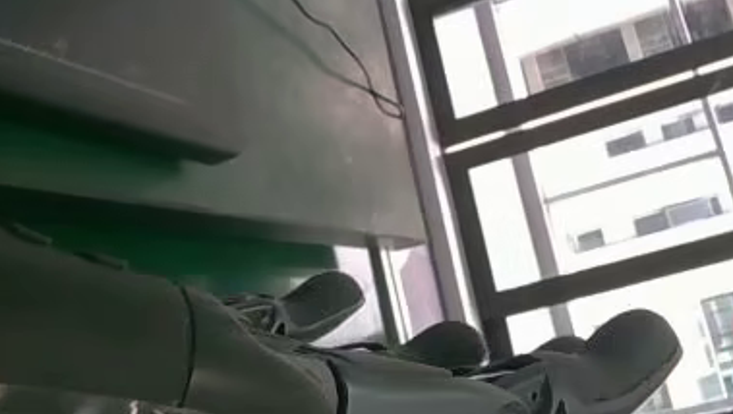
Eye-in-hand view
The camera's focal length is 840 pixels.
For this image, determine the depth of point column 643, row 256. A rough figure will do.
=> 279 centimetres
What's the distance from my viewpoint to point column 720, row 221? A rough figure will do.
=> 267 centimetres
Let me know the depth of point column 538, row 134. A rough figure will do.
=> 301 centimetres
